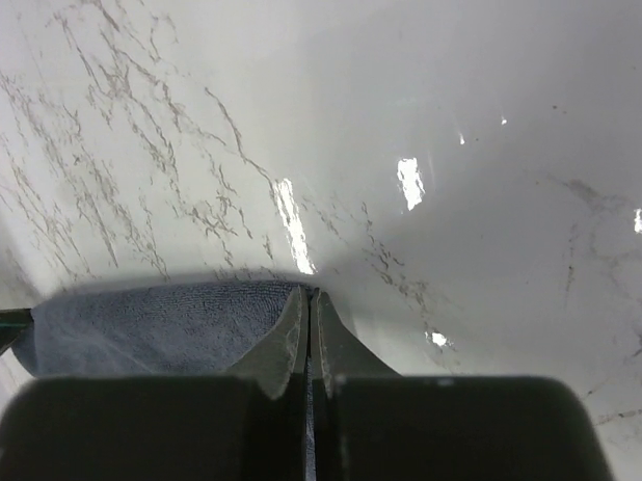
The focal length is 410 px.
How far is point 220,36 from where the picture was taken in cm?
13.6

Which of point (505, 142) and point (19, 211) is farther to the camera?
point (19, 211)

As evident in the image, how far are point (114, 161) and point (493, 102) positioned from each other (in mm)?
169

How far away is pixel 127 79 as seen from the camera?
167 millimetres

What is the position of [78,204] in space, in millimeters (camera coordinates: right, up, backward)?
(-137, 20, -225)

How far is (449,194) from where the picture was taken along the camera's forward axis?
0.376 ft

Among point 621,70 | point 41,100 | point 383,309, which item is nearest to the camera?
point 621,70

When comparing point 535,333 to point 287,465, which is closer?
point 287,465

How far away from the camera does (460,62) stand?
3.99 inches

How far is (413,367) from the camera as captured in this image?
14.3 cm

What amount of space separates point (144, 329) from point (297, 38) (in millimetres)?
168

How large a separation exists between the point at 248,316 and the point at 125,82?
0.111 m

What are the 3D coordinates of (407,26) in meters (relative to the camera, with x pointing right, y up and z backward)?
(0.022, 0.055, -0.105)

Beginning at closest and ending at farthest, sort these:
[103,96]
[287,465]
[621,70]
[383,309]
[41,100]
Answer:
[287,465], [621,70], [383,309], [103,96], [41,100]

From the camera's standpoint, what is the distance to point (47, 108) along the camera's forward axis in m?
0.207

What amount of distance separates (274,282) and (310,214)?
0.036 metres

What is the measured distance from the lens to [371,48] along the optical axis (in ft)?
0.365

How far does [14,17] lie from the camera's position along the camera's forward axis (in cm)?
19.3

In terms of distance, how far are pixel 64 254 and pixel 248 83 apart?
0.645ft

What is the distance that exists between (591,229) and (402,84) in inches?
2.37

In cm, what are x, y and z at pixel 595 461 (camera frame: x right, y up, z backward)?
(2.1, -1.7, -3.0)

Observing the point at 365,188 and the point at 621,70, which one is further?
the point at 365,188

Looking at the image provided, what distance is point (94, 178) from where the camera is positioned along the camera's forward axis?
0.680ft
